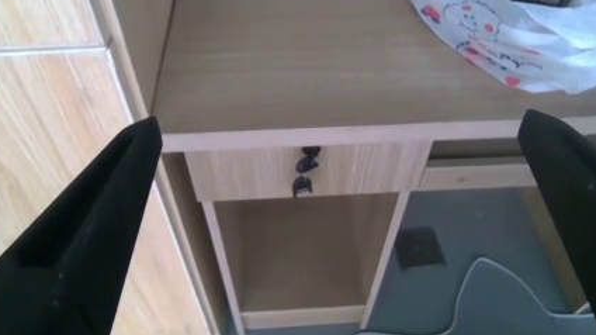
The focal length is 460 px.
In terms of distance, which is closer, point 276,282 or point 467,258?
point 276,282

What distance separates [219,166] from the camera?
21.12 inches

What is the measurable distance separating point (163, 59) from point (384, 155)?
0.938 feet

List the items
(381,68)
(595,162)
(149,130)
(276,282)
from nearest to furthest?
(595,162) < (149,130) < (381,68) < (276,282)

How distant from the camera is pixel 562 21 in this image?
0.457 meters

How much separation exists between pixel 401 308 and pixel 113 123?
823mm

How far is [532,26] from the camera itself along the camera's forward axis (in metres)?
0.470

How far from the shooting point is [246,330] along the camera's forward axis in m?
1.032

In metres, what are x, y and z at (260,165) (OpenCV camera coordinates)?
(-0.044, -0.002, 0.538)

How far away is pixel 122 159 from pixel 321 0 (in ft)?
1.875

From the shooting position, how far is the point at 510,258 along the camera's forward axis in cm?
112.7

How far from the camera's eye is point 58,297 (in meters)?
0.077

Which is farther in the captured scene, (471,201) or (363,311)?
(471,201)

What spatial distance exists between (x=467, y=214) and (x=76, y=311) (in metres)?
1.204

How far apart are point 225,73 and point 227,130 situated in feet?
0.296

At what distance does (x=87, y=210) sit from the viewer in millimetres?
94

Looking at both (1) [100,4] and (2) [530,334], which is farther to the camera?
(2) [530,334]

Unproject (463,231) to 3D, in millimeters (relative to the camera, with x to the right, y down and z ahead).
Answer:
(411, 161, 1162)

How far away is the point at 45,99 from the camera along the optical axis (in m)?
0.427

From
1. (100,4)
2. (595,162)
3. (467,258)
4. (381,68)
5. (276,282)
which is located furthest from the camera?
(467,258)

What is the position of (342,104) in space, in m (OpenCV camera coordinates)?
(0.048, -0.068, 0.506)

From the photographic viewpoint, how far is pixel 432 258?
1127 mm

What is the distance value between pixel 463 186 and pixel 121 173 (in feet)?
1.861
